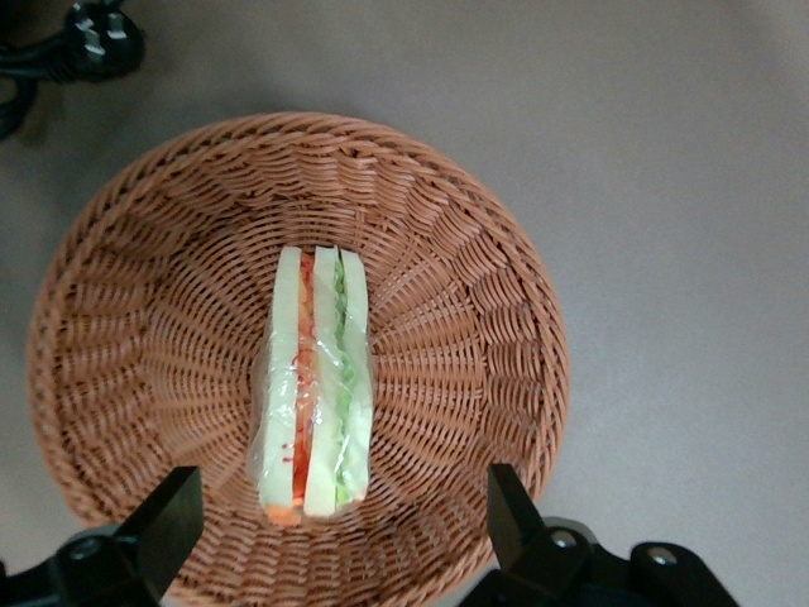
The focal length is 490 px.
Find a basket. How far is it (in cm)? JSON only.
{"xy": [479, 253], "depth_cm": 27.5}
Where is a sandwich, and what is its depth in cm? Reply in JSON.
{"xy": [317, 393], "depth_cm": 22.6}
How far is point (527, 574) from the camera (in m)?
0.091
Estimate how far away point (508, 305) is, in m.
0.279
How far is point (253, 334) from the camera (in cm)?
30.5
